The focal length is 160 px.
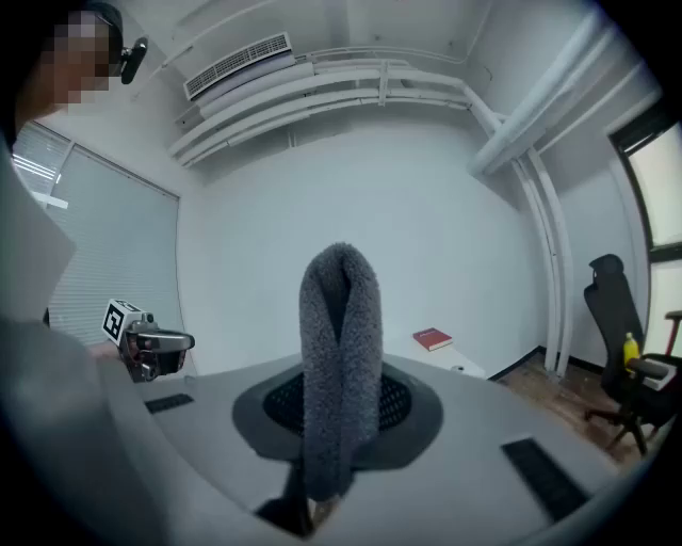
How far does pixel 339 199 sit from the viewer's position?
121.2cm

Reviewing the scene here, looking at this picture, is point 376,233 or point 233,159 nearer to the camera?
point 376,233

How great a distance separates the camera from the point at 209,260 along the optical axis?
4.099 feet

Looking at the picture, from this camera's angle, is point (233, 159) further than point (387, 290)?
Yes

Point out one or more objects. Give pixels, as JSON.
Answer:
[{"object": "folded grey fleecy cloth", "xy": [341, 353]}]

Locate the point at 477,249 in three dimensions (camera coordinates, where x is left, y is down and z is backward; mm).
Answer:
(-1133, -185, -1115)

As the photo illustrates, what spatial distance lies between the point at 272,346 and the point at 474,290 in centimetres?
170.1

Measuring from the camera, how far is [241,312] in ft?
3.91

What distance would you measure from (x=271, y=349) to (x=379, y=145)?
1.99 metres

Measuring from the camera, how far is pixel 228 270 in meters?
1.23

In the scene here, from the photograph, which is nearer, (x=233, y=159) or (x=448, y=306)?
(x=448, y=306)

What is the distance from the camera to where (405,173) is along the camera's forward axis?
3.925 feet

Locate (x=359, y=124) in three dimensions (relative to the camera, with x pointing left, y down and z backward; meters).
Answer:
(-0.162, -1.451, -1.260)

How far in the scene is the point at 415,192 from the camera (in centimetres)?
118.1

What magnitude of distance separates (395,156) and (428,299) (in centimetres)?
124.7

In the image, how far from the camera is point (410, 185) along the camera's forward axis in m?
1.19

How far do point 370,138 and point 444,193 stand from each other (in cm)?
84.9

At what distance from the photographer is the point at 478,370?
517 mm
